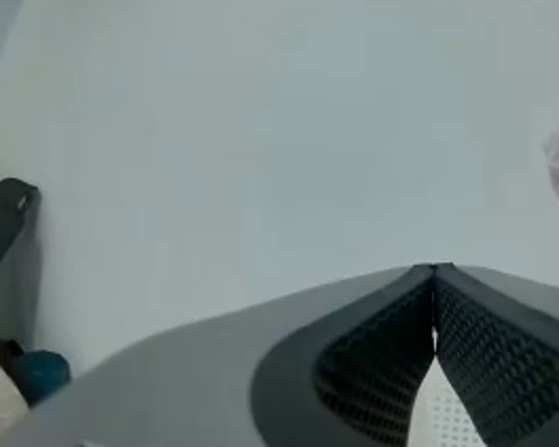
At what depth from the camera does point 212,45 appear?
3.322ft

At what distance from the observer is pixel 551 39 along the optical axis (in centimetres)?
47.4

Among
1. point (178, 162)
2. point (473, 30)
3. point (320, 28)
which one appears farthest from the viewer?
point (178, 162)

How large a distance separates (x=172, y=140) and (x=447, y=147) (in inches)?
33.61

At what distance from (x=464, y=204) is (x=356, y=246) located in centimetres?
26.9

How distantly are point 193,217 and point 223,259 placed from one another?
0.521ft

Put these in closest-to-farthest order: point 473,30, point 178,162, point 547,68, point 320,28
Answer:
1. point 547,68
2. point 473,30
3. point 320,28
4. point 178,162

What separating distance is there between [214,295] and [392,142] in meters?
0.651

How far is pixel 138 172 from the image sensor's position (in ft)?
3.864

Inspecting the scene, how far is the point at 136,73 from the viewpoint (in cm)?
121.9

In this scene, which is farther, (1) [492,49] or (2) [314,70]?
(2) [314,70]

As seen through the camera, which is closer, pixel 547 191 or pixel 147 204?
pixel 547 191

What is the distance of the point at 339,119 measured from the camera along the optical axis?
0.776 m

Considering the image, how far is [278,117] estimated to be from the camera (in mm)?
872

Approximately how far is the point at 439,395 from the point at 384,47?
84.7 cm

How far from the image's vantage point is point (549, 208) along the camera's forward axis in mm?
527

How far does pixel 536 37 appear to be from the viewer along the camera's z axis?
19.45 inches

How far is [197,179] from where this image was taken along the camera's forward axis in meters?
1.025

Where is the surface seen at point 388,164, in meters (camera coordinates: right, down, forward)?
(0.244, -0.130, 0.714)

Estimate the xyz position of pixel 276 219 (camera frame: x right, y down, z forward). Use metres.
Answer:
(-0.008, -0.011, 0.879)

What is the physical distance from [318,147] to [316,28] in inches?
13.80

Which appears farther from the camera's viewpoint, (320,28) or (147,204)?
(147,204)

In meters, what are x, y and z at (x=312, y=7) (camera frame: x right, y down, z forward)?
(0.049, -0.617, 0.818)
